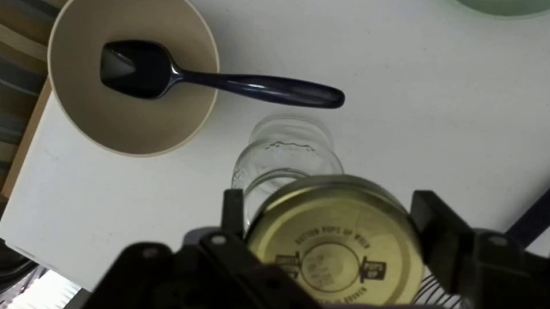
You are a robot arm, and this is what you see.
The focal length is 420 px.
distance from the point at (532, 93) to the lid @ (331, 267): 13.5in
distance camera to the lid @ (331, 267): 5.9in
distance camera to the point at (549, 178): 16.5in
